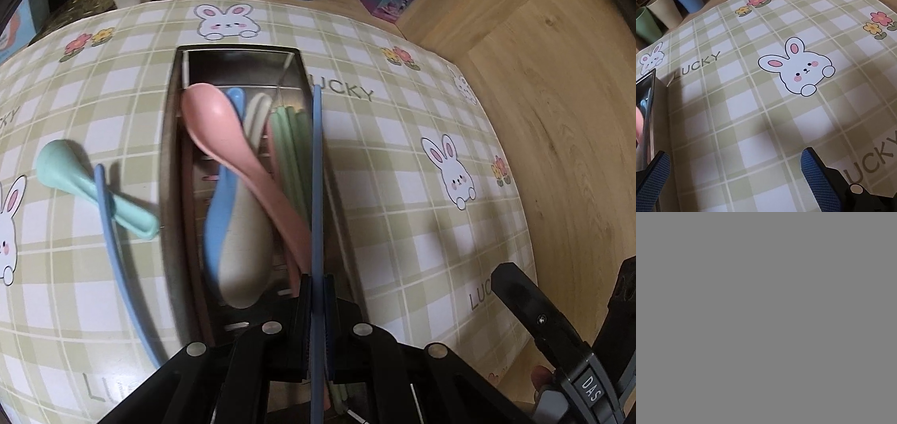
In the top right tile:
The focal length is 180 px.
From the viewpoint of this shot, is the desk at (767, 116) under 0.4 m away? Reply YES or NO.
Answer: YES
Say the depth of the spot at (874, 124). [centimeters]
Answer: 17.1 cm
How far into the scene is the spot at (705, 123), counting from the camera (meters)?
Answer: 0.223 m
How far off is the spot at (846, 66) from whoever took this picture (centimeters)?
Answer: 21.4 cm
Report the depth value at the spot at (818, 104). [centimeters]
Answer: 19.9 cm
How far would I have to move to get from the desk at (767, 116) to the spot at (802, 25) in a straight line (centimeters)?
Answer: 16.4 cm
